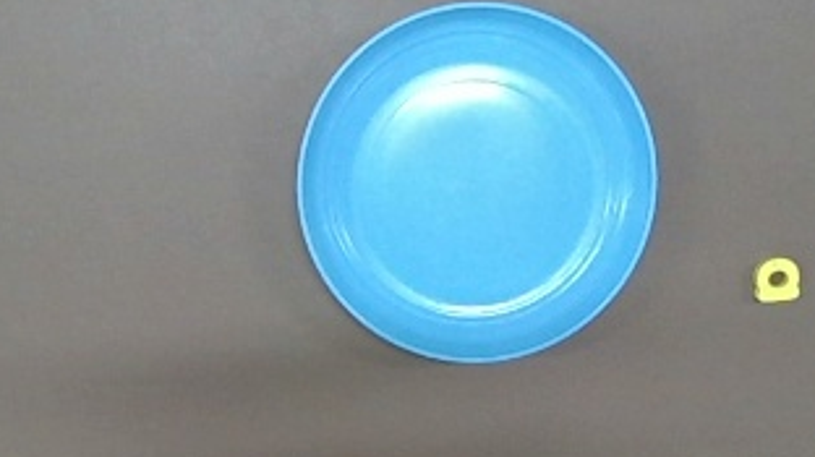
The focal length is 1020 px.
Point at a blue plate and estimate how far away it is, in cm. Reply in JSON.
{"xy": [479, 178], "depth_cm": 57.0}
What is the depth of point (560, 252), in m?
0.575
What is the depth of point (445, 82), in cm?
56.0
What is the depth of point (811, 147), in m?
0.578
